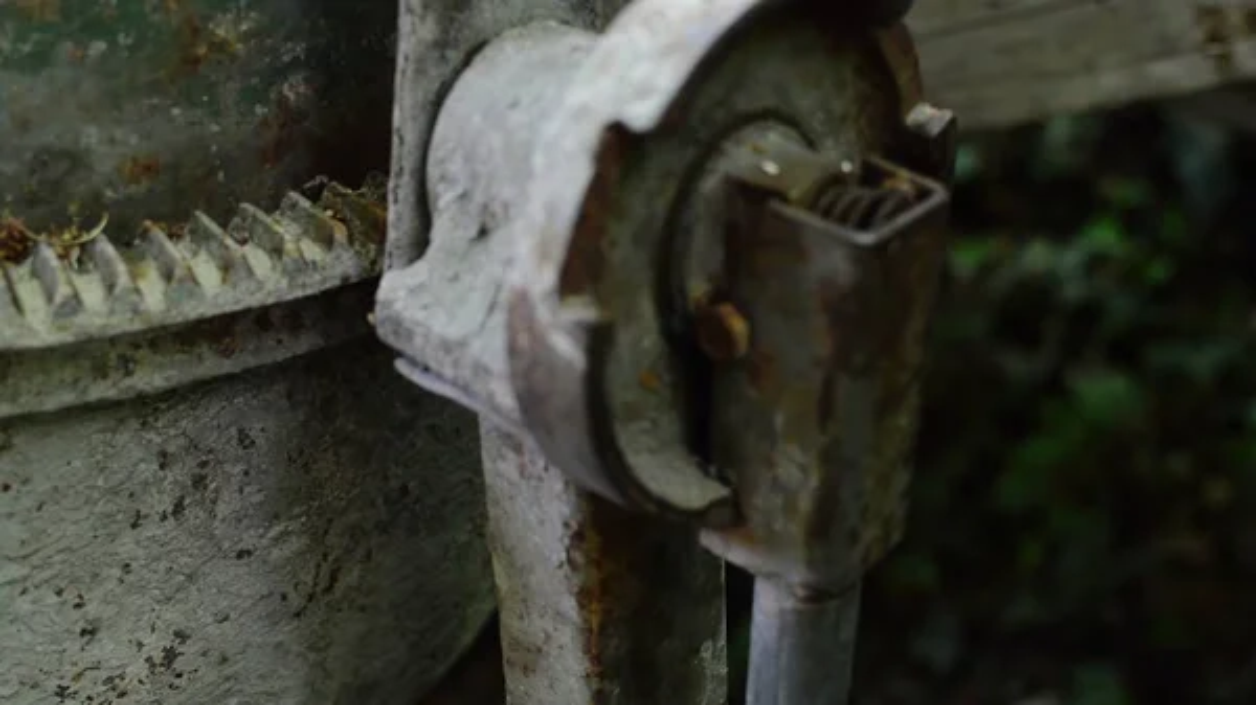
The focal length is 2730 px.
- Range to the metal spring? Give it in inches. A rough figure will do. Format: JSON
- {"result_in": 32}
